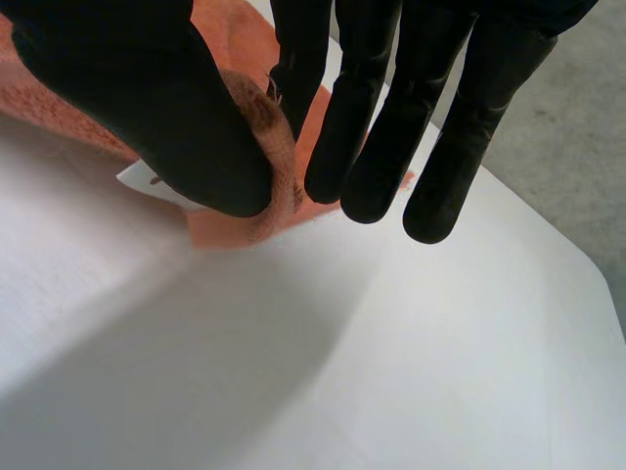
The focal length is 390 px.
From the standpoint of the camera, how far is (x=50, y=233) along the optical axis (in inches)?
6.33

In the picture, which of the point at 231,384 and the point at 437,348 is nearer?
the point at 231,384

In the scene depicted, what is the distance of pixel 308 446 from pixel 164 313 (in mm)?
85

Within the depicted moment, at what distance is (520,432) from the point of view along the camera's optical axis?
9.65 inches

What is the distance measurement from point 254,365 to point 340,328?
59 mm

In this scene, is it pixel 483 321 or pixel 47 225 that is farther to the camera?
pixel 483 321

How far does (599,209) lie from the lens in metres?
0.56

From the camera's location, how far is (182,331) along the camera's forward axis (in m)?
0.17

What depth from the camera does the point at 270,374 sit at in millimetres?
178

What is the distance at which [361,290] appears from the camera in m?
0.25

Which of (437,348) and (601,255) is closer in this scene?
(437,348)

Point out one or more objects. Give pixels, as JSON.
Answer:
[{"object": "orange towel", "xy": [230, 228]}, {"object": "white label", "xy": [146, 183]}]

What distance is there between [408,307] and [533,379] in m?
0.12

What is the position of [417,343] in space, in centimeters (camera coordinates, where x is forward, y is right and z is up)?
(24.5, 6.8, -7.1)

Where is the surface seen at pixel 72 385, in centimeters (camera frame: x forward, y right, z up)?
(13.8, -8.5, -5.5)

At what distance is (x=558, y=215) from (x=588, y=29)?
10.15 inches

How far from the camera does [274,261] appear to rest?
0.22m

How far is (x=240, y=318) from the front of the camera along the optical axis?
0.610 ft
